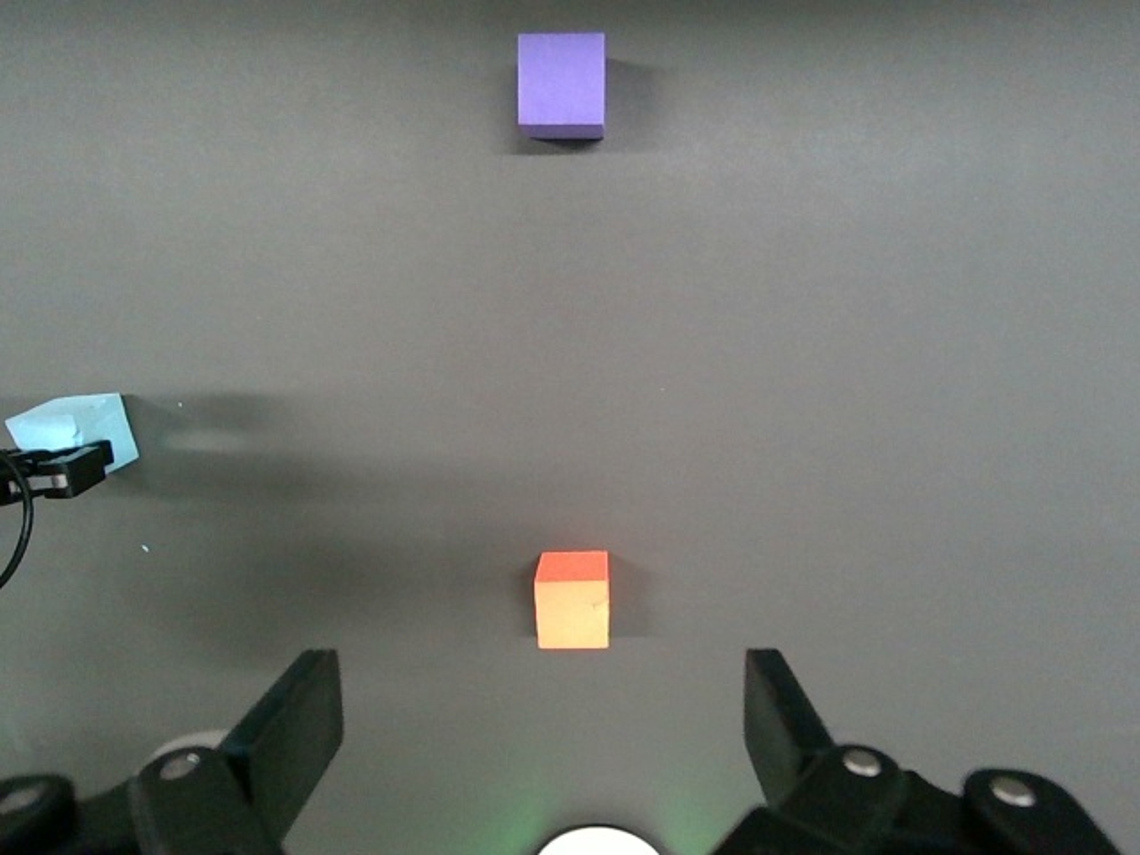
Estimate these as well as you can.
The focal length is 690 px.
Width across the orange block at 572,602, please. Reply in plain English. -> Edge to edge, the orange block at 572,602 spans 6.2 centimeters.
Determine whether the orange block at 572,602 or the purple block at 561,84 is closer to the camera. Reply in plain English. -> Comparing the orange block at 572,602 and the purple block at 561,84, the smaller distance from the camera belongs to the purple block.
